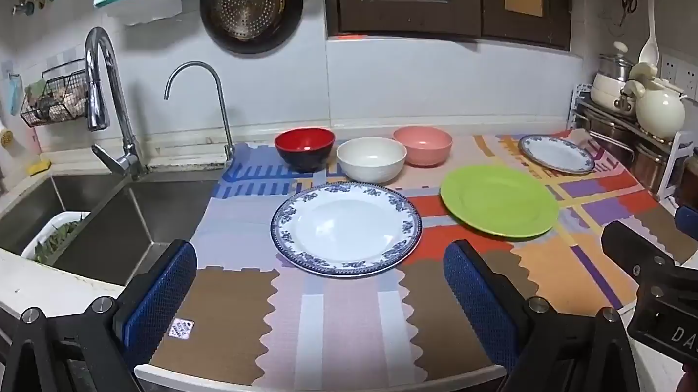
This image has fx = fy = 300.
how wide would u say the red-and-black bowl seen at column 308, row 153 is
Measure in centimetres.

10.1 cm

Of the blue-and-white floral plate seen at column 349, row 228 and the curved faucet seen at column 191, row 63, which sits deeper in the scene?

The curved faucet sits farther back.

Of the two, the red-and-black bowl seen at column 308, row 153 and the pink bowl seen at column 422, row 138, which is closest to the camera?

Closer: the red-and-black bowl

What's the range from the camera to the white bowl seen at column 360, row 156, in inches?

The depth is 23.3 in.

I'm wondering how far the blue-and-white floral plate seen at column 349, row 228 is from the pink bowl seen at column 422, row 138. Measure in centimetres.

Roughly 31.8 cm.

